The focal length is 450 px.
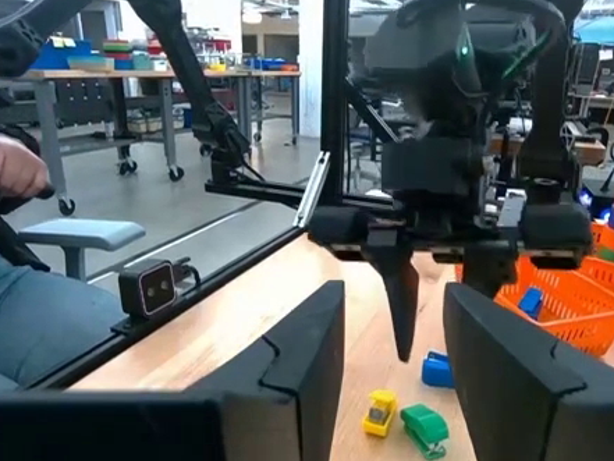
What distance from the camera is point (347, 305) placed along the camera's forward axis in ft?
1.65

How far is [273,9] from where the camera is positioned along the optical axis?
14.082ft

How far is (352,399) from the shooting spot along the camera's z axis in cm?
35.3

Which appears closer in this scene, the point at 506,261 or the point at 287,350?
the point at 287,350

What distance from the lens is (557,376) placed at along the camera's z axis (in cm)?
5.9

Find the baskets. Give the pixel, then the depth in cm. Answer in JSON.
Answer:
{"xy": [568, 300], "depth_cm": 45.4}

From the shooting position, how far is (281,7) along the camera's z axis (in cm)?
428.7

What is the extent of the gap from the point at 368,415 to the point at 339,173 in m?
0.54

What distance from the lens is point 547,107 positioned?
21.71 inches

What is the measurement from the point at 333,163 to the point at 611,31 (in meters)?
4.31

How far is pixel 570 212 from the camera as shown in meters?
0.26

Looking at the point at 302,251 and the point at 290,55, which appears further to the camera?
the point at 290,55

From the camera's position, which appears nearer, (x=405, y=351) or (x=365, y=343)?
(x=405, y=351)

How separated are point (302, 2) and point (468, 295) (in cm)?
468.4

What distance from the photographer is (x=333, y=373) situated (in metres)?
0.08

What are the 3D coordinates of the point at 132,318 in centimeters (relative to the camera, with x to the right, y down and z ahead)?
(-17.1, 8.7, 47.1)

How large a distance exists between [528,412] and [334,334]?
0.04 m

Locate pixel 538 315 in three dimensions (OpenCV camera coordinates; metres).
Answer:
(0.253, 0.093, 0.469)
